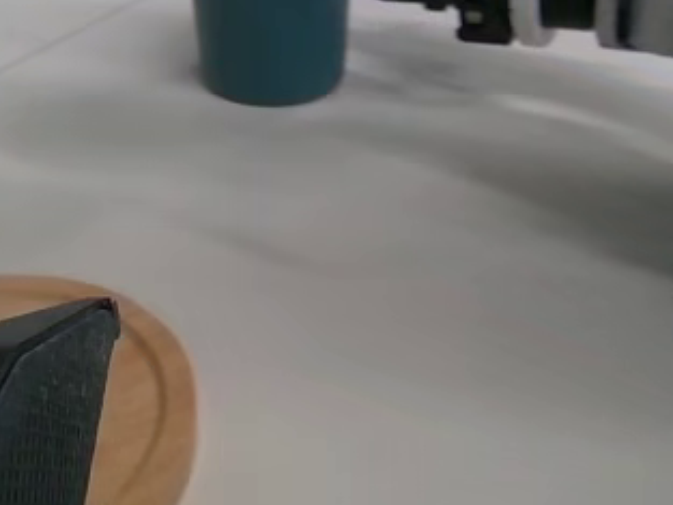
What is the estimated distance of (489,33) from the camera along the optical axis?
0.423m

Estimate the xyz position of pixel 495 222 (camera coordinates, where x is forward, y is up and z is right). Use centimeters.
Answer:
(33.7, 1.2, 6.3)

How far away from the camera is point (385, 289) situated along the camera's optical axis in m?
0.297

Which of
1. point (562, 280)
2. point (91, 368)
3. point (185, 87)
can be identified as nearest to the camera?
point (91, 368)

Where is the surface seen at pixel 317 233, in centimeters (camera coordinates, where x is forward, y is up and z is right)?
(32.4, 0.7, -0.7)

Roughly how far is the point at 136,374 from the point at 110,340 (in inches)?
5.57

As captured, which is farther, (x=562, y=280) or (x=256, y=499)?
(x=562, y=280)

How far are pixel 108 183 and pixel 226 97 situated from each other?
0.098m

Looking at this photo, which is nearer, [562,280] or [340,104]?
[562,280]

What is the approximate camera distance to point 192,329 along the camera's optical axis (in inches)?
10.64

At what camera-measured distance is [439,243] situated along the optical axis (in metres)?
0.323

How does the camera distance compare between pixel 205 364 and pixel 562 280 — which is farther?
pixel 562 280

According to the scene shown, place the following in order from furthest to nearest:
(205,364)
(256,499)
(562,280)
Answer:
(562,280) > (205,364) > (256,499)

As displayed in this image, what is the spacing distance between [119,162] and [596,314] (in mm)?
204

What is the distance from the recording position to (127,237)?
0.314m

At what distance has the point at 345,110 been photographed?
41.8cm

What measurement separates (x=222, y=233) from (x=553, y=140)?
17.1cm

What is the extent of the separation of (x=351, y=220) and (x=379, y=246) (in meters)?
0.020

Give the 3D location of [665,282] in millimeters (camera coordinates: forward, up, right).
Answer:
(308, -11, 119)

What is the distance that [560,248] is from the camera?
0.325 meters

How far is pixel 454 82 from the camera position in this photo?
0.452m

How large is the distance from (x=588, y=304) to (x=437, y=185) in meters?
0.090

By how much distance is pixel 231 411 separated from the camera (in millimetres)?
241
